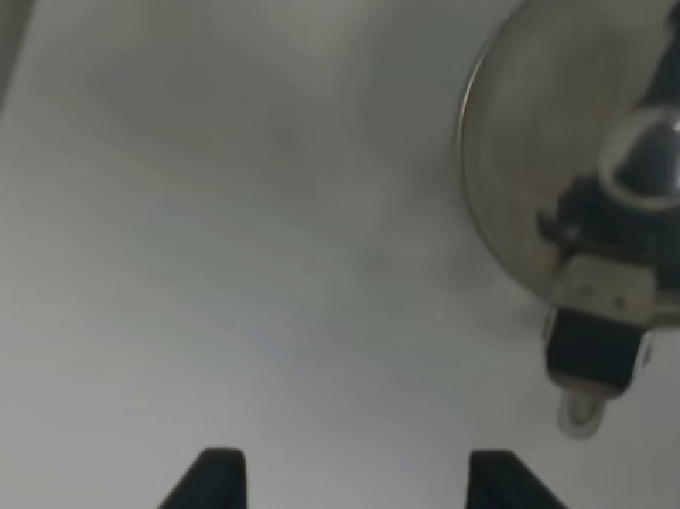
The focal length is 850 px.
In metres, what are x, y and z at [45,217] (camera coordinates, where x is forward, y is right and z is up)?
(0.321, -0.109, 0.014)

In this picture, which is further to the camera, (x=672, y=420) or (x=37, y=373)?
(x=37, y=373)

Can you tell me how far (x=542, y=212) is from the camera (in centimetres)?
16.8

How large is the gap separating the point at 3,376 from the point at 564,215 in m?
0.250

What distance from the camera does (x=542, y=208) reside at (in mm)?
168

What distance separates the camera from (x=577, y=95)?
0.162m

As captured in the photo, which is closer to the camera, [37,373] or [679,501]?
[679,501]

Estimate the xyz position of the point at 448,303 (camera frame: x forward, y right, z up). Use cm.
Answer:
(27.5, 3.5, -1.6)

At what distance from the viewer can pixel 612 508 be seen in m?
0.266

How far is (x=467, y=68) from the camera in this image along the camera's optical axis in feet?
0.872

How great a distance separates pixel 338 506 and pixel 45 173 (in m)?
0.161

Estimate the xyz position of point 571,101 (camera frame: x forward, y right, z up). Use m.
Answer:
(0.162, 0.043, 0.029)

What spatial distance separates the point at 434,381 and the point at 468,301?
0.029 metres

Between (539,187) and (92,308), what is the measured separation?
0.666ft

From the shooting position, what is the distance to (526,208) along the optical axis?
0.556 feet

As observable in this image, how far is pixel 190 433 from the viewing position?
0.312 m

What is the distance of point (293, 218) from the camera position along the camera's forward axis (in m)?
0.289

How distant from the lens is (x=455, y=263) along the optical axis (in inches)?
10.75

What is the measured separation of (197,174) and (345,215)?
5.6 centimetres

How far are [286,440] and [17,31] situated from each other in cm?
19.4
